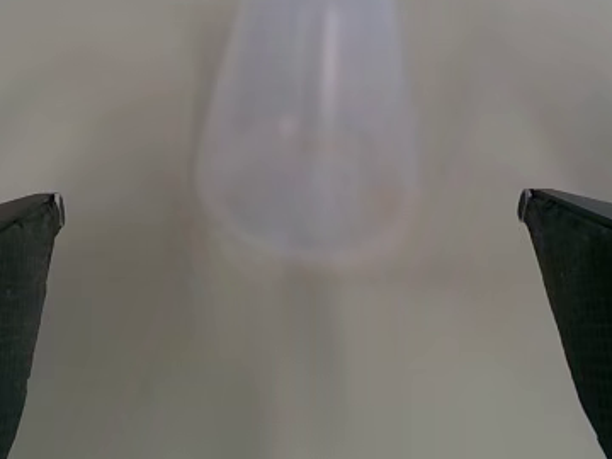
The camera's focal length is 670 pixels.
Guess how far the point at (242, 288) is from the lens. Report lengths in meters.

0.211 m.

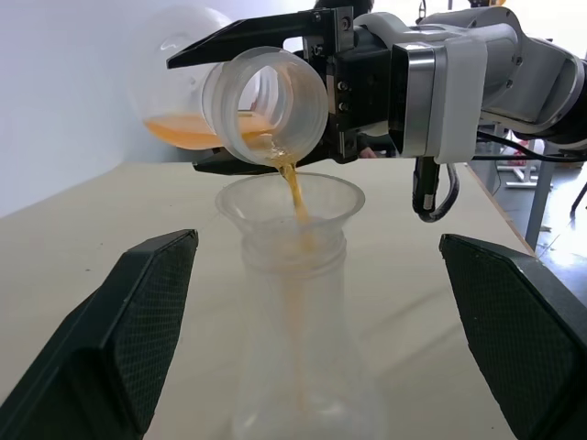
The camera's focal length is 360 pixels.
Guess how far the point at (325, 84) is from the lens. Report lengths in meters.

0.156 m.

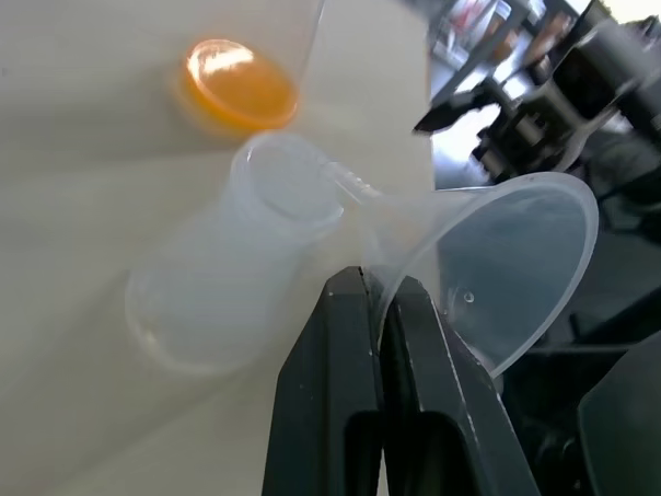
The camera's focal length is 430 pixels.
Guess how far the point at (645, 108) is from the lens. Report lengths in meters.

0.267 m.

